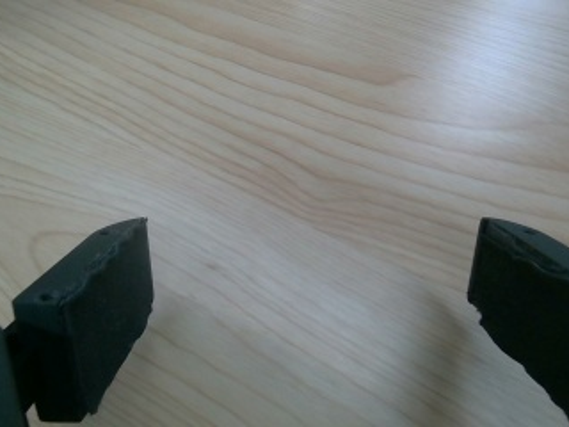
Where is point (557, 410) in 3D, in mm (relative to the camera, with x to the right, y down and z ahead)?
(67, 48, 95)

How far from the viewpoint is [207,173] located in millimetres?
130

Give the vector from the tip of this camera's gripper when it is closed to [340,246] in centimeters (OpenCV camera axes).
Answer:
(1.0, 0.3, 0.4)

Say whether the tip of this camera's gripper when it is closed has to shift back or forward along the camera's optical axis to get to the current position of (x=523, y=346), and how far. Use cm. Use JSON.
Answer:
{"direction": "back", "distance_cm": 3.9}

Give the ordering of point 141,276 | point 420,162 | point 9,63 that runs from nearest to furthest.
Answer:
point 141,276 < point 420,162 < point 9,63

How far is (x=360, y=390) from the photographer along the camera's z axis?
96 millimetres

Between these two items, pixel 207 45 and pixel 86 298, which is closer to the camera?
pixel 86 298

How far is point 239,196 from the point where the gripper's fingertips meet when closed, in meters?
0.028

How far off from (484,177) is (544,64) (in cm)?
7.4

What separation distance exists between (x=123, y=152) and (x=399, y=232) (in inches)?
3.80

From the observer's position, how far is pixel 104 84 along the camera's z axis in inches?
5.96

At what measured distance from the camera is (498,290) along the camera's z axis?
0.080 m

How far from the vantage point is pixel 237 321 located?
10.4 cm

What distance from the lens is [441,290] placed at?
110mm

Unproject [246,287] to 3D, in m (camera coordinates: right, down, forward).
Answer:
(-0.011, 0.021, 0.109)

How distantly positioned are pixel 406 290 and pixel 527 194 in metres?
0.057

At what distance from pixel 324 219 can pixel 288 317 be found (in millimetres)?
33

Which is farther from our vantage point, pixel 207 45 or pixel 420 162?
pixel 207 45

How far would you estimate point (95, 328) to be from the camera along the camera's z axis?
2.56 inches

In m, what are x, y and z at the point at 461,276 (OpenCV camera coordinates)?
(0.051, 0.018, 0.113)

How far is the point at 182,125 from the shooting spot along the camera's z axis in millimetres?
141

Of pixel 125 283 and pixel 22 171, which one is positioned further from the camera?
pixel 22 171

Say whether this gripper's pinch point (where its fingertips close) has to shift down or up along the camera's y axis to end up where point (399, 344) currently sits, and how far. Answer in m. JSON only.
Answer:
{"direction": "down", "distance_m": 0.028}

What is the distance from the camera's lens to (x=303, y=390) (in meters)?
0.095

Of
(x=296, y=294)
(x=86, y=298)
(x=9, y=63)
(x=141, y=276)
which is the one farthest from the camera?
(x=9, y=63)

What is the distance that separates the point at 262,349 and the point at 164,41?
13.7 cm

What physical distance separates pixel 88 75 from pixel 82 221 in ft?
0.231
